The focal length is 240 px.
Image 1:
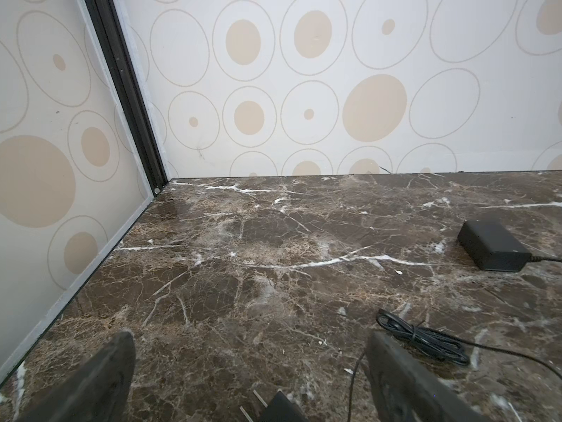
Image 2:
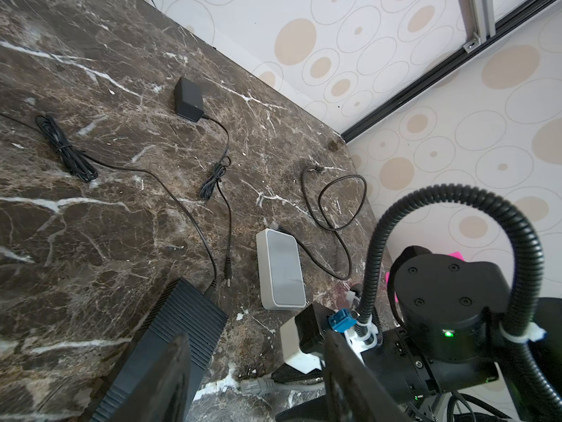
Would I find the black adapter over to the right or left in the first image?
Right
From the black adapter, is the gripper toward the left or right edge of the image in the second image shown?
Right
